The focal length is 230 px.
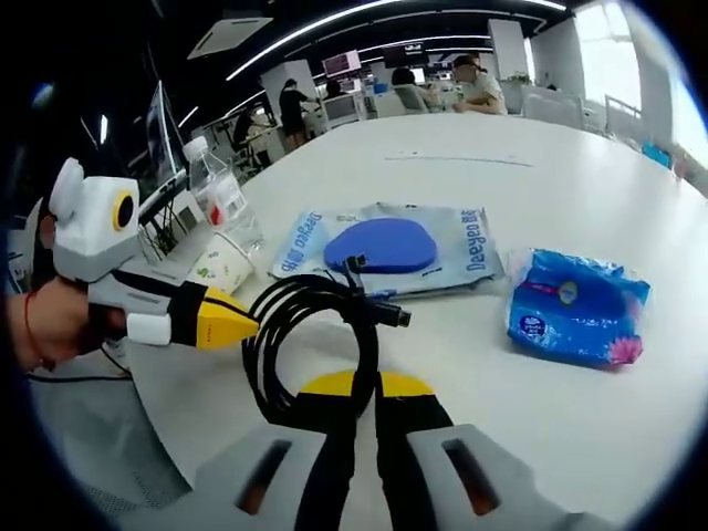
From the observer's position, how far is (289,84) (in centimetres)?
257.5

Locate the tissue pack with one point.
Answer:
(575,308)

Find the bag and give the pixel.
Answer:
(388,249)

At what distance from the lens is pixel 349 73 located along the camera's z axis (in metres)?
2.52

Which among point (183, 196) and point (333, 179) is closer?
point (333, 179)

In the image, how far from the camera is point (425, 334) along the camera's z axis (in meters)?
0.16

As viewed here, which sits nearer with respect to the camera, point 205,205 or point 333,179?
point 205,205

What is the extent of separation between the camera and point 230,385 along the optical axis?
159 mm

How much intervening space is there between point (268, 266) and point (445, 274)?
202 millimetres

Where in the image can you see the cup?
[221,263]

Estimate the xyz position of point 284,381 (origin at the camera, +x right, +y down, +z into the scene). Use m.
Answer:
(-0.061, 0.086, 0.156)

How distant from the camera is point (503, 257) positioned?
189 millimetres

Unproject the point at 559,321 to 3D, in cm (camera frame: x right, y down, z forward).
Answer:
(14.0, 3.8, 12.2)

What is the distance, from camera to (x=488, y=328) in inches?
5.80

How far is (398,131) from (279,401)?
721mm

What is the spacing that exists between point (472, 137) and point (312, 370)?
22.83 inches

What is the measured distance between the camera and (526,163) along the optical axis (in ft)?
1.05

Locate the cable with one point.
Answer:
(315, 332)

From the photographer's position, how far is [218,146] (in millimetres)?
4097

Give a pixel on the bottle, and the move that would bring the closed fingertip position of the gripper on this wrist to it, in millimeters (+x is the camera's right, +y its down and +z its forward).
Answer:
(215, 199), offset (-189, -137, 98)

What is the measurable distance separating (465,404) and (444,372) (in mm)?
27

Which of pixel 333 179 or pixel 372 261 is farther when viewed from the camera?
pixel 333 179
